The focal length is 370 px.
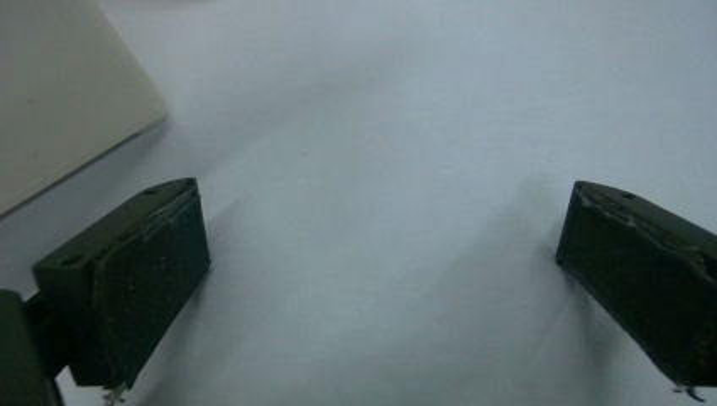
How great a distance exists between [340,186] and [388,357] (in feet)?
0.153

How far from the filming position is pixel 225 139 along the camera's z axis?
110mm

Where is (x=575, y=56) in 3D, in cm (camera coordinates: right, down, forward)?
(7.6, -5.1, 12.8)

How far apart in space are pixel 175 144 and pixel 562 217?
115 mm

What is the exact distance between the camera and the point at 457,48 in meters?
0.127

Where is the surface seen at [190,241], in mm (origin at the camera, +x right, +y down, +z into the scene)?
(-36, 8, 78)

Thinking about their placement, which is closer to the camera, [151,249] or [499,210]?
[151,249]

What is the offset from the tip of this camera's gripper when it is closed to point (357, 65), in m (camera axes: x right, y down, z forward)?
(-0.005, -0.042, 0.015)

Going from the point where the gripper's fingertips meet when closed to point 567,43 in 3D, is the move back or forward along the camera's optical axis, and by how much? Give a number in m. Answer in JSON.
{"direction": "forward", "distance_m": 0.022}

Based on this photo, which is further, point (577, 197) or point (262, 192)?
point (262, 192)

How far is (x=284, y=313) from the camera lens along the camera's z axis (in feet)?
0.299

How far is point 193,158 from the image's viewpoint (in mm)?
107

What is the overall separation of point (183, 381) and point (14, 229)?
0.063 m

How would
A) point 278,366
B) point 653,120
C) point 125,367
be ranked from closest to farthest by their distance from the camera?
point 125,367 → point 278,366 → point 653,120

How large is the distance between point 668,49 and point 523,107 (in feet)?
0.209

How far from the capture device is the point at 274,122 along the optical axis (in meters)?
0.113

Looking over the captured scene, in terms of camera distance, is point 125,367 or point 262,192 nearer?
point 125,367

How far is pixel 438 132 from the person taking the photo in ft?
0.372

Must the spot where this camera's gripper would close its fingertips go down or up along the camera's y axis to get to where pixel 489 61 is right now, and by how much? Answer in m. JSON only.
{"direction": "up", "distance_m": 0.044}

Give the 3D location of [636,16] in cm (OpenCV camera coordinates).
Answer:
(10.4, -7.0, 13.7)

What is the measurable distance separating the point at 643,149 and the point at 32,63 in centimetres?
19.5

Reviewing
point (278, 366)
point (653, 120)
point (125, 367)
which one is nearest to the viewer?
point (125, 367)

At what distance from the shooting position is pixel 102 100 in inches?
4.42

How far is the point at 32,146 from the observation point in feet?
0.346

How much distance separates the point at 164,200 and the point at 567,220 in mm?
87

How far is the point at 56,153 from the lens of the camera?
0.345 feet

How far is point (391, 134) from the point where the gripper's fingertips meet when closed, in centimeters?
1.8
